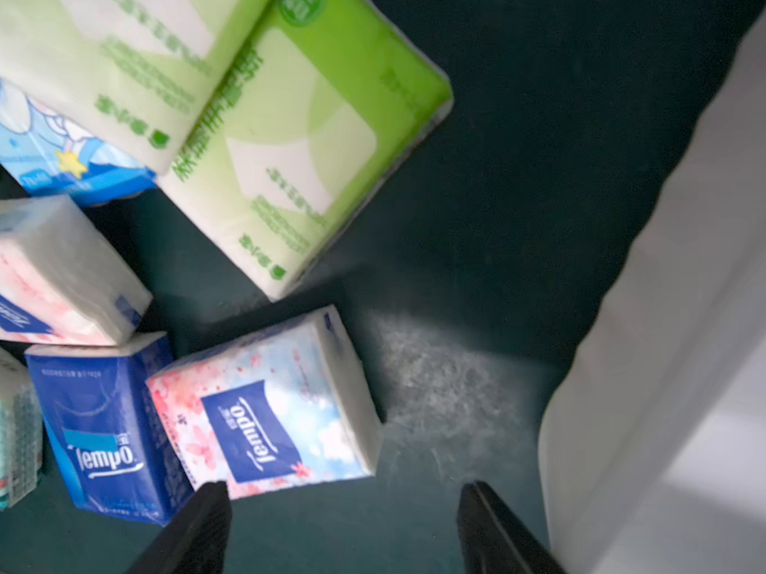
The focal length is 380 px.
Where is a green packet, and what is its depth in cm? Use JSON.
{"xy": [332, 97], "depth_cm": 9.3}
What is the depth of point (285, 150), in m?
0.100
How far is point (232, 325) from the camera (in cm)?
15.8
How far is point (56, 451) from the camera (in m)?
0.163
